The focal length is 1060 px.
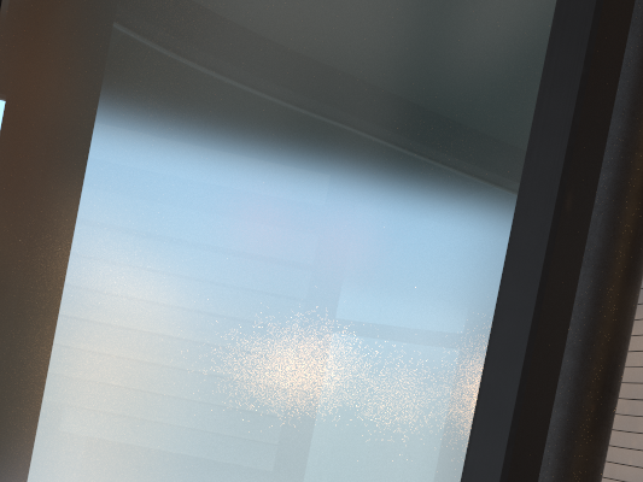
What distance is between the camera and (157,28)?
835 millimetres

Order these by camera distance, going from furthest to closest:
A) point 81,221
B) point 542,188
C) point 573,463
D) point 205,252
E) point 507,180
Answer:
point 573,463 > point 81,221 > point 205,252 > point 507,180 > point 542,188

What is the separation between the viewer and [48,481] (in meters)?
0.79

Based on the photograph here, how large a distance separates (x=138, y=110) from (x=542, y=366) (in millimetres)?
378

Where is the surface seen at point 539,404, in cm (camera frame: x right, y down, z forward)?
(13, 10, 63)

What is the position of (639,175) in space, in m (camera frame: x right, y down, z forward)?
(1.49, -0.29, 5.28)

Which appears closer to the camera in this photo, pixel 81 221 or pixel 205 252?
pixel 205 252

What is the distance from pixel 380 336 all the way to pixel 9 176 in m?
0.35

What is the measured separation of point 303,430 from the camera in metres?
0.70

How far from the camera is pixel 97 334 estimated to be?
0.80 m

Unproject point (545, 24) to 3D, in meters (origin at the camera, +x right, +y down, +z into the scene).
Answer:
(0.13, -0.13, 0.68)

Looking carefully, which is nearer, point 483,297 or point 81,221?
point 483,297

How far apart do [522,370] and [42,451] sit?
15.3 inches

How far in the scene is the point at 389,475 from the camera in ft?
2.17

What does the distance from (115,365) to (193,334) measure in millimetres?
72

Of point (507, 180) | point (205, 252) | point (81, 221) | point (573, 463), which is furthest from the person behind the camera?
point (573, 463)

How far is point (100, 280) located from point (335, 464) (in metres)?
0.25

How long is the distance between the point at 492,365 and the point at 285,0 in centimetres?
32

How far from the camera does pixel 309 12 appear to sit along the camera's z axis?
2.55 feet

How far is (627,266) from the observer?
17.1ft

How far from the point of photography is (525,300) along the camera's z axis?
0.61m

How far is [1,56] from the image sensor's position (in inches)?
34.9
